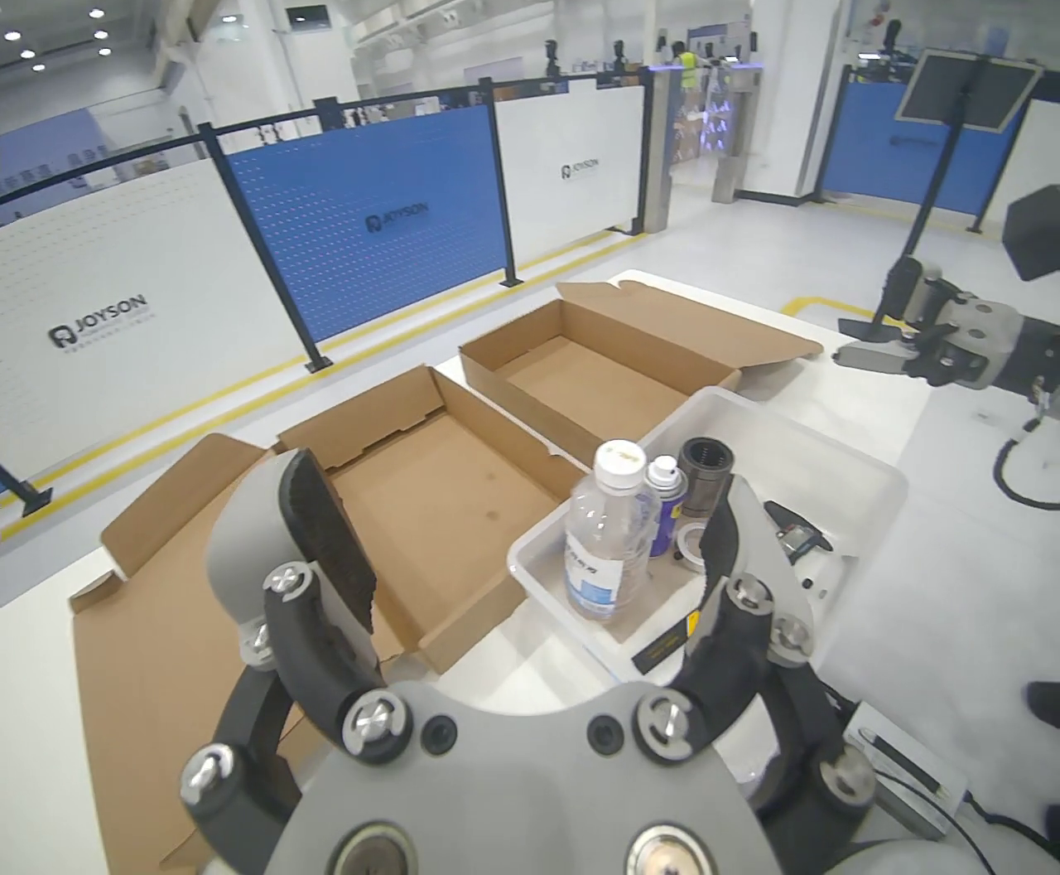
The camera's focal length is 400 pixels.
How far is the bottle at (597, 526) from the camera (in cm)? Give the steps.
Real size: about 6.1 cm
Endpoints: (565, 518), (652, 541)
Apparent size = sqrt((652 - 565)^2 + (541 - 518)^2) = 90 px
Depth = focal length * real size / apparent size = 400 * 6.1 / 90 = 27.1 cm
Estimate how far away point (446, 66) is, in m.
2.705
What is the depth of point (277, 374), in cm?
218.9
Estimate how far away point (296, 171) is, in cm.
179.8
